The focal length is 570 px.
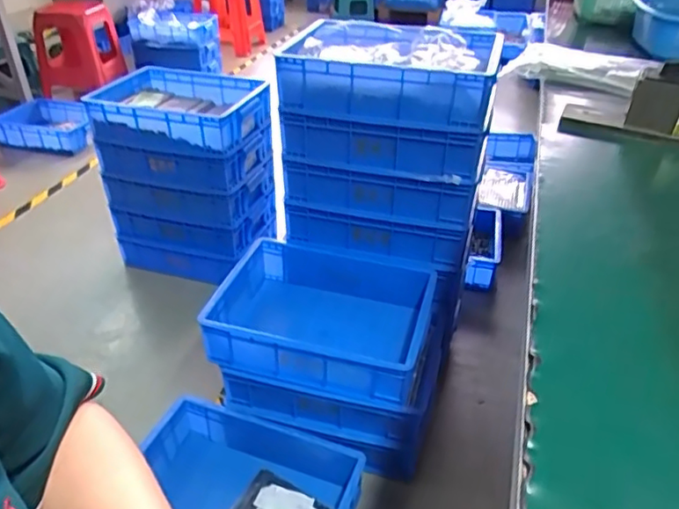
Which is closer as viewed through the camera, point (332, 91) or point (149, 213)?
point (332, 91)

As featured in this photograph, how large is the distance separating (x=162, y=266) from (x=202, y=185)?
0.359 meters

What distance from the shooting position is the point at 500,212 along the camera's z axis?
1.783 meters

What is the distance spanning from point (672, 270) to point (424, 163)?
658mm

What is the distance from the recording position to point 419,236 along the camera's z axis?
1176 millimetres

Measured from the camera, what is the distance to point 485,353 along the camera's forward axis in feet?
4.515

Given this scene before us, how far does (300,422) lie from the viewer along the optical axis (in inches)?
44.13

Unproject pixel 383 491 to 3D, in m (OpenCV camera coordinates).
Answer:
(0.088, 0.474, 1.142)

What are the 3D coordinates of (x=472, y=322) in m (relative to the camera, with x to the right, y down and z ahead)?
(0.345, 0.175, 1.482)

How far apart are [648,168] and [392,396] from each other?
0.566 meters

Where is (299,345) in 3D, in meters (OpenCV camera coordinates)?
(-0.071, 0.160, 1.012)

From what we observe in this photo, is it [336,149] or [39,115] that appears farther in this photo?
[39,115]

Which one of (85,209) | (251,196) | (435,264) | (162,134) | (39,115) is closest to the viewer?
(435,264)

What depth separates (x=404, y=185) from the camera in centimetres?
112.6

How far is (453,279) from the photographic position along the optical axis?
47.88 inches

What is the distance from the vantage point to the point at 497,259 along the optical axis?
1.607 m

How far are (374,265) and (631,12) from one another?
667mm

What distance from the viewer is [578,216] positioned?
531mm

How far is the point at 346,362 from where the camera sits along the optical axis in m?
0.994

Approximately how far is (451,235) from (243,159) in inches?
24.13

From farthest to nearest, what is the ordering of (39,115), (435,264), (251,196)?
(39,115) > (251,196) > (435,264)

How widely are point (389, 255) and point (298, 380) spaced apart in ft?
1.111

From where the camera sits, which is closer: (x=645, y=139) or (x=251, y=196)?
(x=645, y=139)
